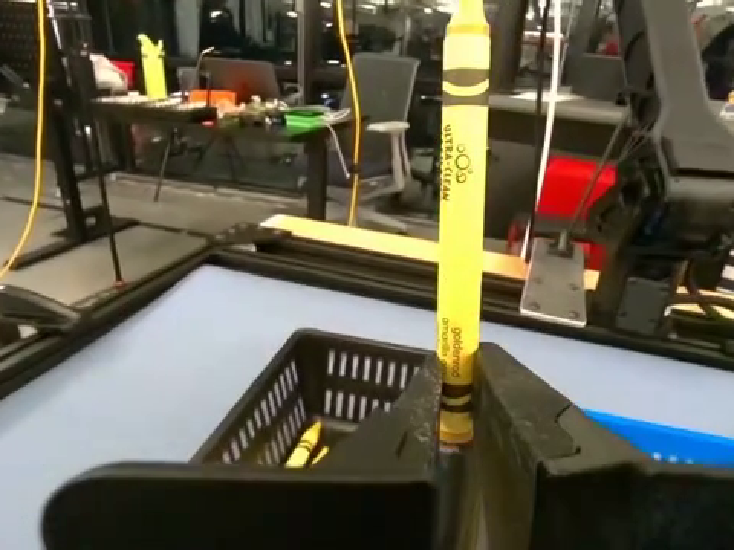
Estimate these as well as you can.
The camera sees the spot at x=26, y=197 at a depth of 305.8 centimetres.
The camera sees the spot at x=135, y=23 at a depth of 300.0 centimetres.
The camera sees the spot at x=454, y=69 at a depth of 8.5 centimetres.
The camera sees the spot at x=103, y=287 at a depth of 211.9 centimetres.
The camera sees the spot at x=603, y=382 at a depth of 32.0 centimetres.
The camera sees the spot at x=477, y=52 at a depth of 8.4 centimetres.
